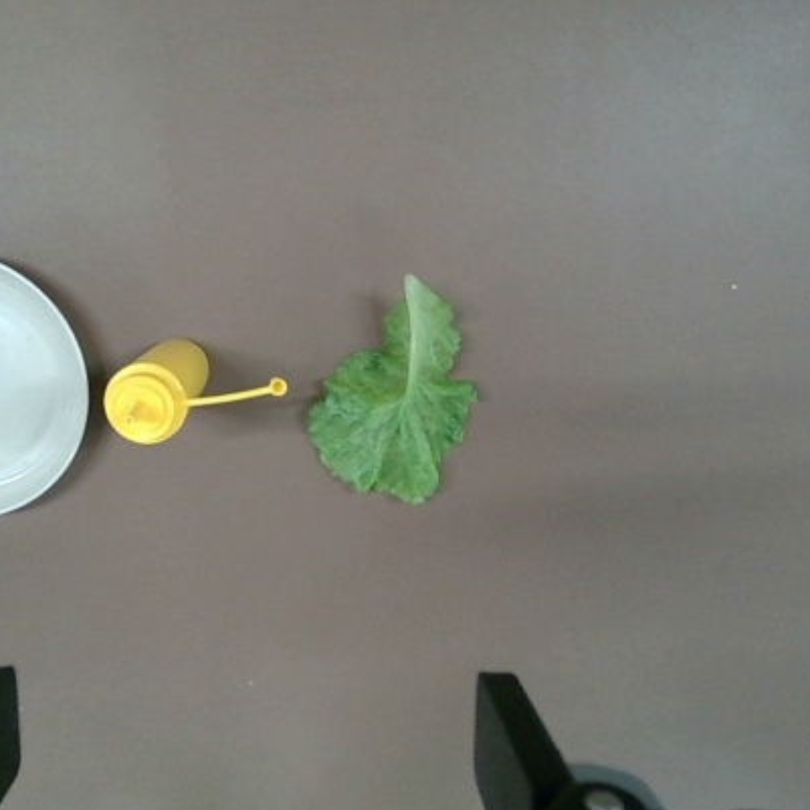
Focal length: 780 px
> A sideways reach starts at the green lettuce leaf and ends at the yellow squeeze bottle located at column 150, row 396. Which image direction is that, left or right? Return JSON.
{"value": "left"}
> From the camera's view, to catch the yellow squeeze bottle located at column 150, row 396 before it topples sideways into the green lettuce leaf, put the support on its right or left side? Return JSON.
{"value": "right"}
